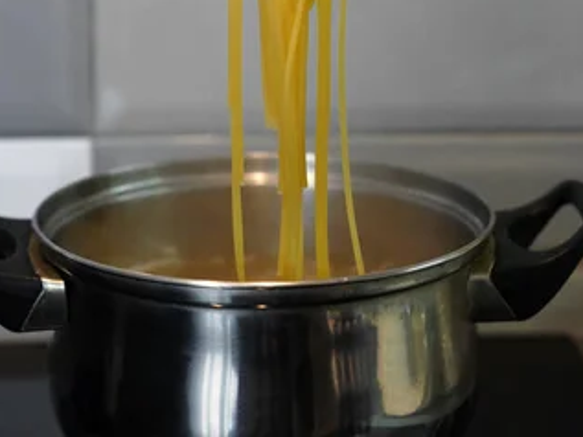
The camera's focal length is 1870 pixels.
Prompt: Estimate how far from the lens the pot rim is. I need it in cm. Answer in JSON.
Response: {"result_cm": 73.7}

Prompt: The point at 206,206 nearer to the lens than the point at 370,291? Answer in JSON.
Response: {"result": false}

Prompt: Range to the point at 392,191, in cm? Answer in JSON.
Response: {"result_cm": 89.8}

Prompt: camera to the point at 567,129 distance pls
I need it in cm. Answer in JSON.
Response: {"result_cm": 99.1}

